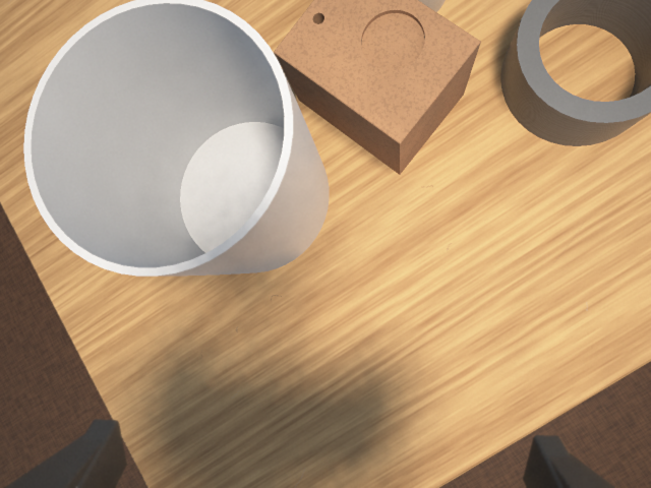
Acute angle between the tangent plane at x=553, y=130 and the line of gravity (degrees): 0
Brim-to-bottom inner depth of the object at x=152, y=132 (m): 0.143
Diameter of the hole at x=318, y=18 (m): 0.007
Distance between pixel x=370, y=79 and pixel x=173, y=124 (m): 0.138
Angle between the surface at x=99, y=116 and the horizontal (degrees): 88
